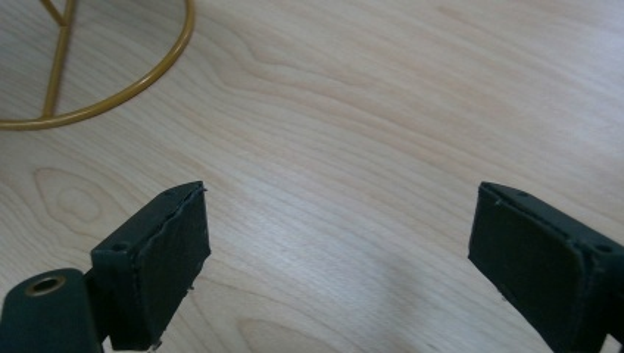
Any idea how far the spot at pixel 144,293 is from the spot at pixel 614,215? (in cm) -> Best guess: 19.1 centimeters.
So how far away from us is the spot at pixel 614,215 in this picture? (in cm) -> It's roughly 14.6 centimeters from the lens.
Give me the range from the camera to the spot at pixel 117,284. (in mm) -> Its depth is about 60 millimeters.
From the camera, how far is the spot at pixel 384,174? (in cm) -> Its depth is about 15.5 centimeters.
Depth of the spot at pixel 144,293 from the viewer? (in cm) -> Close to 6.3 centimeters.
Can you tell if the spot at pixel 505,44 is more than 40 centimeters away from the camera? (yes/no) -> no
